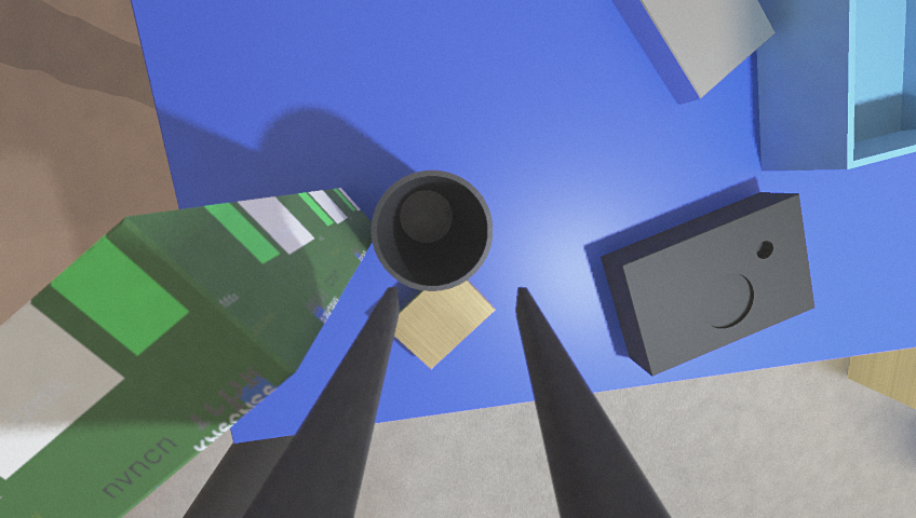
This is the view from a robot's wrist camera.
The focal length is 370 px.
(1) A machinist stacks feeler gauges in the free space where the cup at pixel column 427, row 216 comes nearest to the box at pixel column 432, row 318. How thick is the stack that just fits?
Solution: 0.5 inches.
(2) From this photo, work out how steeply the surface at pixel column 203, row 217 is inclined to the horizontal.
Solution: 90°.
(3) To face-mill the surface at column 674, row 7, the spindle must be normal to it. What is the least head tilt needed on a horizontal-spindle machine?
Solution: 90°.
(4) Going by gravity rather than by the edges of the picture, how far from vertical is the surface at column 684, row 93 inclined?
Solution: 0°.
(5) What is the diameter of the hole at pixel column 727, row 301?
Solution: 1.8 inches.
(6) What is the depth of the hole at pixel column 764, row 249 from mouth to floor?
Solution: 0.3 inches.
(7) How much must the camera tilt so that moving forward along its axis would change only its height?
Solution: 14°.
